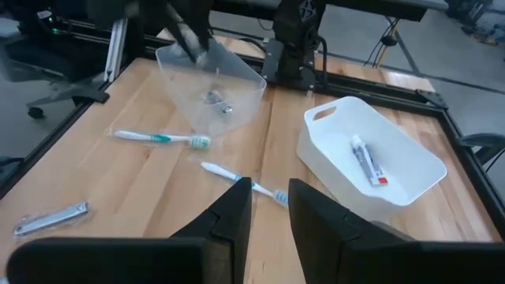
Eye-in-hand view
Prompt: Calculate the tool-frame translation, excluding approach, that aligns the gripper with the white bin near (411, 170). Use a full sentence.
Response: The sideways and vertical offset from the gripper's axis to the white bin near (411, 170) is 249 millimeters to the right and 129 millimeters down.

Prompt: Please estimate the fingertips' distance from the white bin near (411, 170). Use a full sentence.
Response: The Euclidean distance from the gripper fingertips to the white bin near (411, 170) is 392 millimeters.

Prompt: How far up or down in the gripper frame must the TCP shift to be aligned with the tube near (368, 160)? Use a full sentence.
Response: The up/down move of the end effector in its own frame that lines it up with the tube near (368, 160) is 127 millimeters down.

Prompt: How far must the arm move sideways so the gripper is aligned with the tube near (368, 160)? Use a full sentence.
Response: Taken left-right from the claw, the tube near (368, 160) is located 193 millimeters to the right.

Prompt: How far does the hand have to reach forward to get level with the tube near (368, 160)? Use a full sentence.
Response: Along the gripper's pointing direction, the tube near (368, 160) lies ahead of the fingertips by 308 millimeters.

